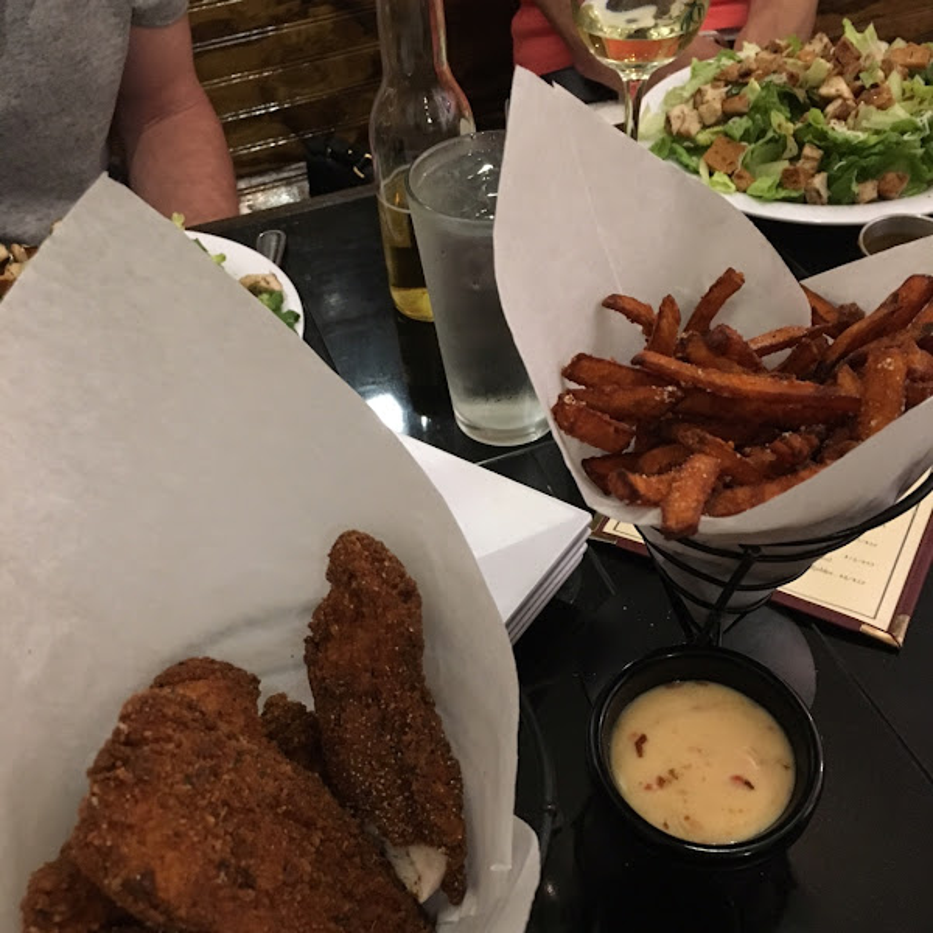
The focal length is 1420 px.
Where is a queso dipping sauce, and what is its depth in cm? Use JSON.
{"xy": [702, 762], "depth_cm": 49.2}
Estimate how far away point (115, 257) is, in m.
0.46
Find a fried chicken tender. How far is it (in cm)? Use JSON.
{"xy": [383, 706], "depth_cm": 46.1}
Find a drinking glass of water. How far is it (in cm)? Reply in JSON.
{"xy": [470, 290], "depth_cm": 61.9}
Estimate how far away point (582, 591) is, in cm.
58.3
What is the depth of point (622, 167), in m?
0.56
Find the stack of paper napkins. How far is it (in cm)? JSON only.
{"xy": [509, 534], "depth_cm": 56.4}
